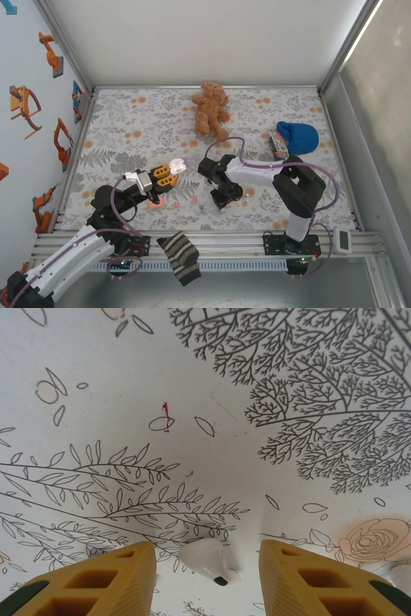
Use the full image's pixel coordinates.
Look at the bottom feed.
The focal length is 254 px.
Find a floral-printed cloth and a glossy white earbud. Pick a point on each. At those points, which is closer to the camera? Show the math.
Floral-printed cloth: at (193, 404), depth ≈ 6.7 cm
Glossy white earbud: at (204, 560), depth ≈ 8.8 cm
Comparison: 6.7 < 8.8
Closer: floral-printed cloth
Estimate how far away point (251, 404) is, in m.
0.07
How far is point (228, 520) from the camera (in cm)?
9.2
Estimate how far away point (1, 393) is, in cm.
6.6
